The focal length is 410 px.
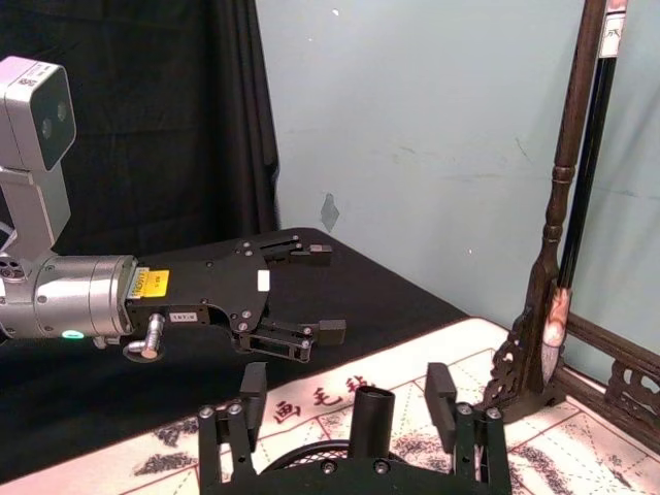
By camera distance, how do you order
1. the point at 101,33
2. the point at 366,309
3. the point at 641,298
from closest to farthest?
the point at 641,298 < the point at 366,309 < the point at 101,33

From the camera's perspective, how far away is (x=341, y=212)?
736 mm

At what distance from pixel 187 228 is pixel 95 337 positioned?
63.5cm

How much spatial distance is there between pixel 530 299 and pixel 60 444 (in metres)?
0.386

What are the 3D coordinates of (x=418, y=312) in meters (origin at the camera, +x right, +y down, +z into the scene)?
(0.112, 0.081, 0.501)

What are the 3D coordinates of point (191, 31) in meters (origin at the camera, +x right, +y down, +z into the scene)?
(-0.268, -0.425, 0.792)

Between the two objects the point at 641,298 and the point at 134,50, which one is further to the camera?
the point at 134,50

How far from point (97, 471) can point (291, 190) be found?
2.229 ft

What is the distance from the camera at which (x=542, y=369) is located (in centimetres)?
29.0

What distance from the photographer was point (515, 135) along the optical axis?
0.406 m

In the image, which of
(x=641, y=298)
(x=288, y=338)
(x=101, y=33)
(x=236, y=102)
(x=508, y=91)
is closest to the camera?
(x=288, y=338)

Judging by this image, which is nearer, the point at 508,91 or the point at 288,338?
the point at 288,338

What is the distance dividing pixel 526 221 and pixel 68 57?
76.2cm

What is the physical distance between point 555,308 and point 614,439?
0.135 meters

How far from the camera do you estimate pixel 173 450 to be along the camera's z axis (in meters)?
0.318

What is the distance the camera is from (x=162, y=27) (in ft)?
2.489

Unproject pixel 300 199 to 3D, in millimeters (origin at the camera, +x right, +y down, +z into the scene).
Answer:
(-58, -103, 872)

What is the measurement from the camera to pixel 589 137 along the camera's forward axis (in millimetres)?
231

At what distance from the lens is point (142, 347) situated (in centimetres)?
26.2

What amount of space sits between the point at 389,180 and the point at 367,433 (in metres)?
0.451

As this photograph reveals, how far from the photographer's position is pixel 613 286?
0.350 metres

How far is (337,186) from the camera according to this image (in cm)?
72.6

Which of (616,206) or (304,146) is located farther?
(304,146)
